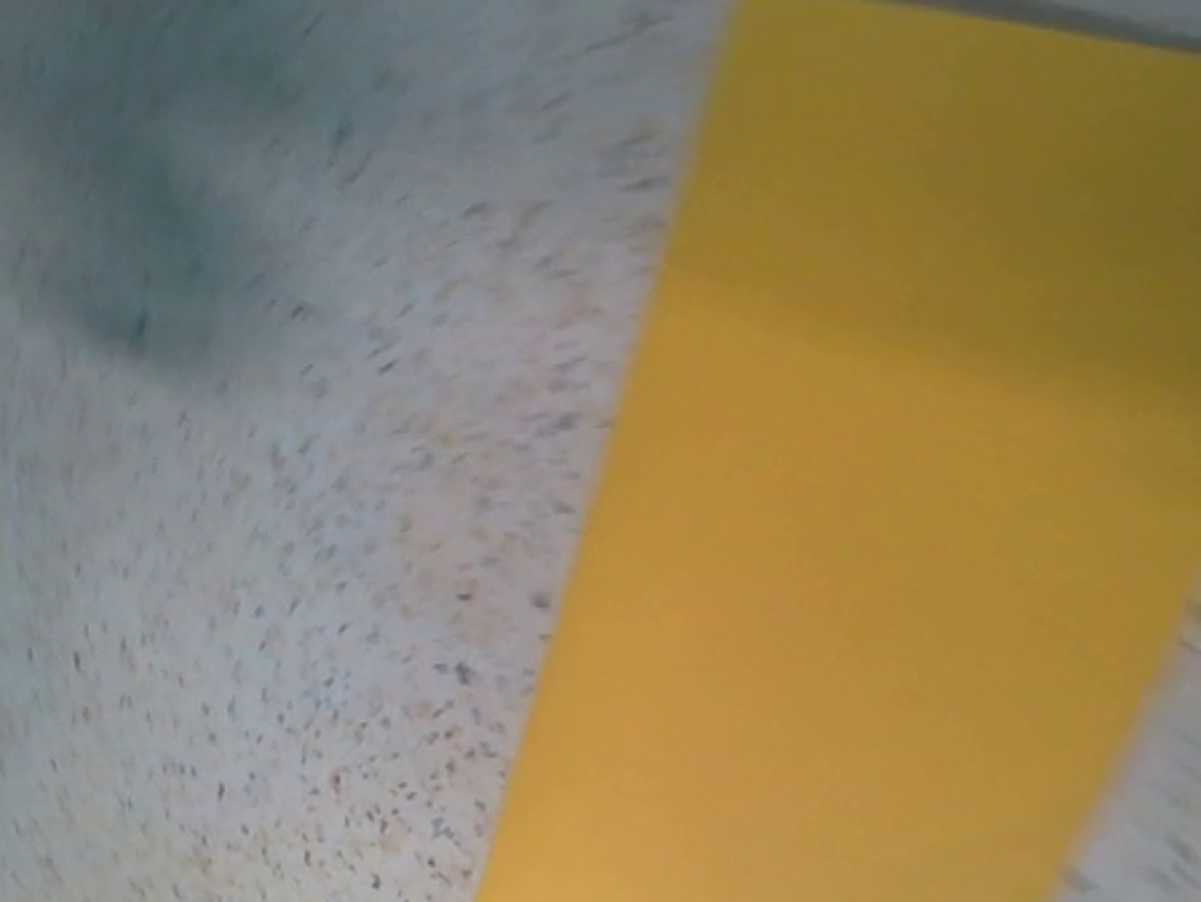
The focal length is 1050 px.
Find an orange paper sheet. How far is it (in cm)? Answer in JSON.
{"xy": [993, 298], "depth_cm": 15.1}
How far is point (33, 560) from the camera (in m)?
0.32
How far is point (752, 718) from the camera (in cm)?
18.2
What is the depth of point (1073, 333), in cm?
14.6
